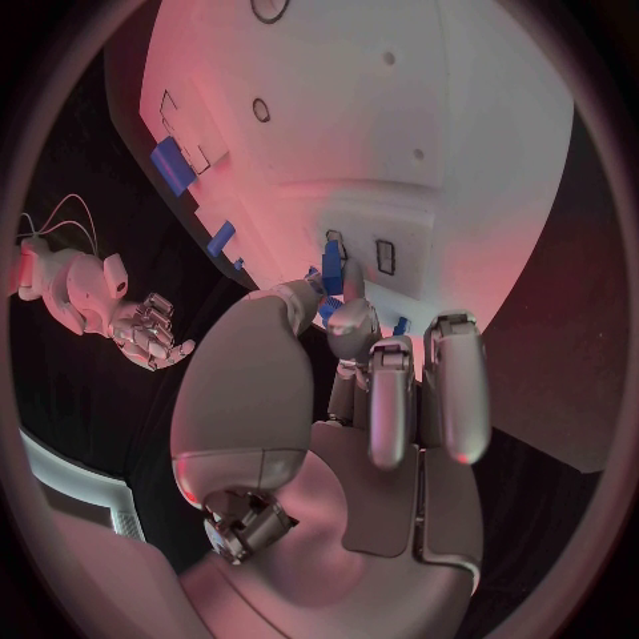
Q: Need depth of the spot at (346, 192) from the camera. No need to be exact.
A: Around 10 cm
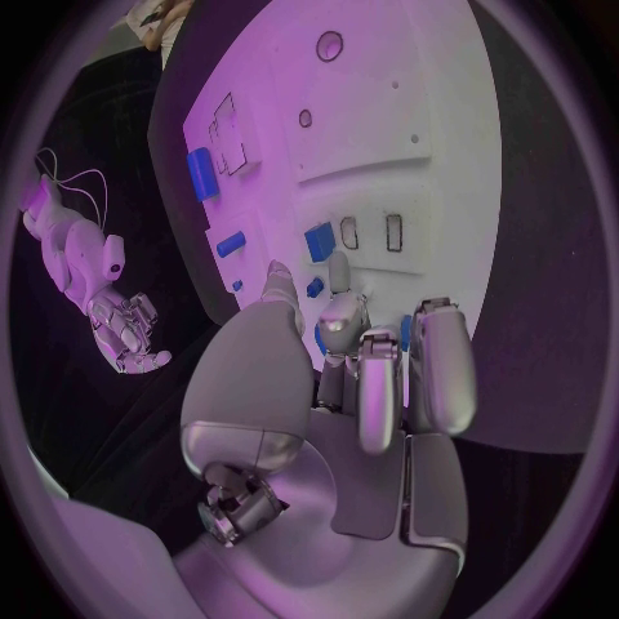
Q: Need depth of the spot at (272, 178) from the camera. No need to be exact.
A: Around 16 cm
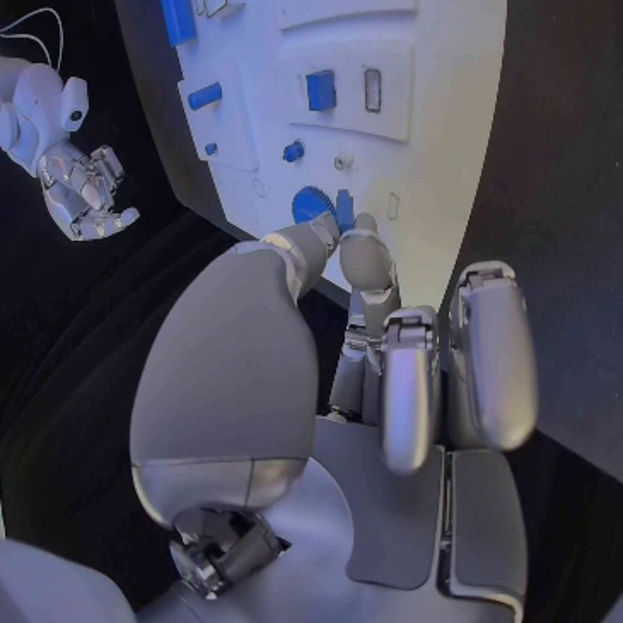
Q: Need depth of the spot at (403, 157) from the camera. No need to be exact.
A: Around 15 cm
